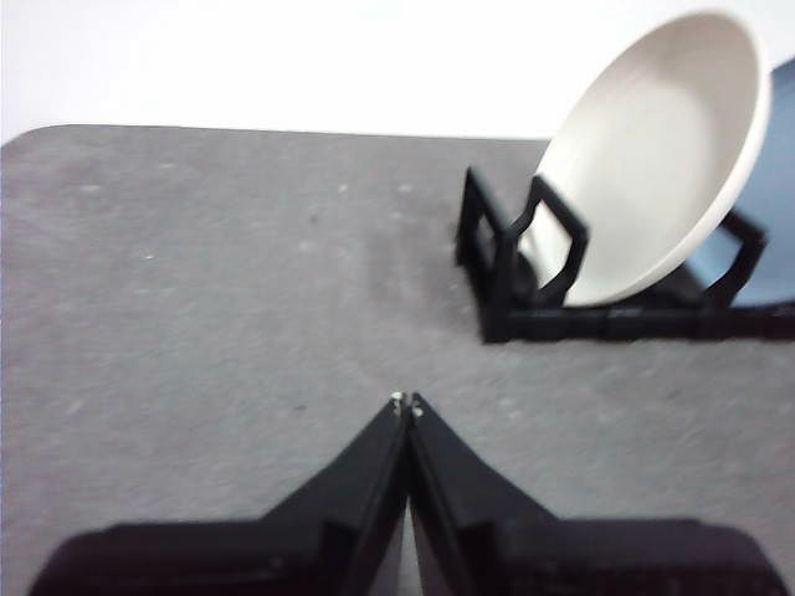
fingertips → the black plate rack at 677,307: 32 centimetres
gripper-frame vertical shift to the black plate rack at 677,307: down 7 centimetres
